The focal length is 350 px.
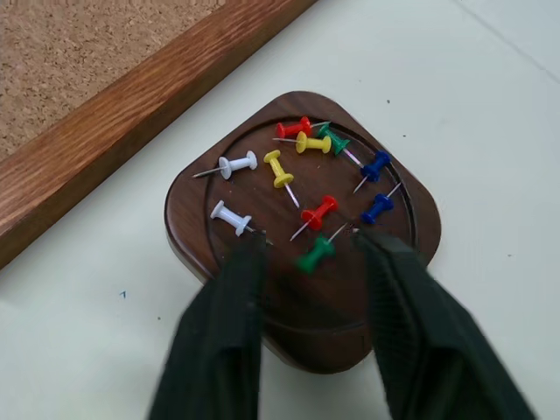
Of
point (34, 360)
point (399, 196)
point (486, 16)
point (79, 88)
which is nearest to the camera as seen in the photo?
point (34, 360)

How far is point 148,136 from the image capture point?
14.8 centimetres

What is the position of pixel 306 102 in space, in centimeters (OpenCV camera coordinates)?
(1.5, -5.1, 16.3)

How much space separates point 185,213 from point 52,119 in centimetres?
6.2

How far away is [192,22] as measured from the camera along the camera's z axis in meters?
0.16

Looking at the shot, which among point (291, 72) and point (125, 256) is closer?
point (125, 256)

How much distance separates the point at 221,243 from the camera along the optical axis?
0.13 m

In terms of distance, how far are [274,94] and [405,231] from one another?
0.09 m

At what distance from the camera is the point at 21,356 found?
0.378 feet

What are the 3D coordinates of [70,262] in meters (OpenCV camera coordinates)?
(-0.076, 0.019, 0.127)

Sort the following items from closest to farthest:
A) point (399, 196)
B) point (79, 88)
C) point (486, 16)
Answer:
point (79, 88)
point (399, 196)
point (486, 16)

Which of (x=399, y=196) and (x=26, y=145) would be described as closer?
(x=26, y=145)

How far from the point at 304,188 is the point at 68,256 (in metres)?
0.10

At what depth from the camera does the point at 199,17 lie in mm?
158

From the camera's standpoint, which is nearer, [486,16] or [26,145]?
[26,145]

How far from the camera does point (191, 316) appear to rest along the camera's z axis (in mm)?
70

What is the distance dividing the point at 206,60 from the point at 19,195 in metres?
0.09

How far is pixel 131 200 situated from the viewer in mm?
140

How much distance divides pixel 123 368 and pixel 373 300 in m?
0.09

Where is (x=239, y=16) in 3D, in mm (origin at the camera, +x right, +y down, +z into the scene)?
(-17, -90, 159)

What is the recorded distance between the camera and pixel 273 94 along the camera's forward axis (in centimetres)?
16.9

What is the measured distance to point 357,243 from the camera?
93 millimetres
